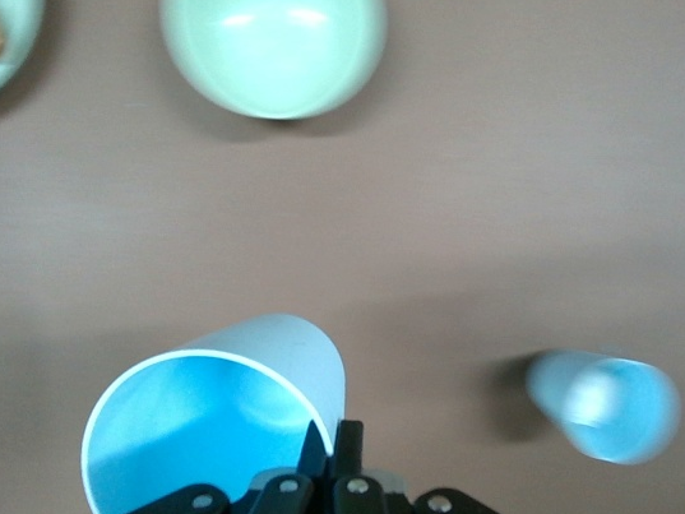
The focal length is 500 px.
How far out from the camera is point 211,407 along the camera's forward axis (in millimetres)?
206

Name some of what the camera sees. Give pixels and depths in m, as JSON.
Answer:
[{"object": "pale green bowl", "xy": [274, 38], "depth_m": 0.385}]

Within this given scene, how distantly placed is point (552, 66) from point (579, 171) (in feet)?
0.30

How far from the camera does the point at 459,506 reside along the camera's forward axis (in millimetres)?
106

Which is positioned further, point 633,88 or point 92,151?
point 633,88

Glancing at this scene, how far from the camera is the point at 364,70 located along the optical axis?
14.21 inches

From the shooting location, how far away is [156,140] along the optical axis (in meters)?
0.39

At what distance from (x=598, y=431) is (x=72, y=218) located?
17.21 inches

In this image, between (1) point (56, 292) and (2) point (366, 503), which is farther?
(1) point (56, 292)

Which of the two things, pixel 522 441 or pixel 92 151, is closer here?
pixel 92 151

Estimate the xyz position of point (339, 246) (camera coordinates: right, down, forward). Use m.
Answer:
(-0.002, -0.008, 0.405)

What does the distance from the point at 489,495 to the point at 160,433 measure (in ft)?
1.15

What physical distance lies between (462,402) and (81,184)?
35.5 centimetres

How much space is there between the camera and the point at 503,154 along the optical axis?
0.41m

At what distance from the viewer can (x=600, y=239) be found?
0.42 metres

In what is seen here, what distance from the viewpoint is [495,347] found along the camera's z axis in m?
0.42

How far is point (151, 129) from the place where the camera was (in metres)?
0.39

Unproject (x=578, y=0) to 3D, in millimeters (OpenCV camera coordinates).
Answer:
(198, -215, 413)
